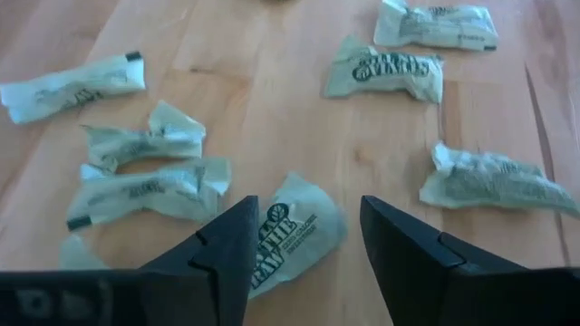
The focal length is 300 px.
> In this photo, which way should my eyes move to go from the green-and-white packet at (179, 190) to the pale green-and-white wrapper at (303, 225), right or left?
right
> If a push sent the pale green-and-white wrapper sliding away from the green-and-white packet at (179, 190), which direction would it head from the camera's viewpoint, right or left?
right
